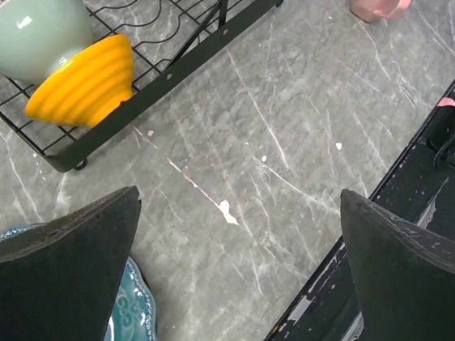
how much left or right till im lined up with the teal plate at (x=130, y=334)
Give it in centimetres. Format: JSON Positive means left.
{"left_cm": 10.4}

How far do I need to slide sideways to line up with the dish rack at (x=183, y=4)? Give it in centimetres. Format: JSON Count left as positive.
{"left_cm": 9.6}

What lateral correction lines the TCP up with the pale green bowl at (x=35, y=31)? Give it in centimetres. Format: JSON Positive means left.
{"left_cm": 20.0}

Along the gripper's forward direction, how far do the fingertips have left to the dish rack at (x=183, y=4)? Give it in centimetres. Format: JSON
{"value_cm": 39.8}

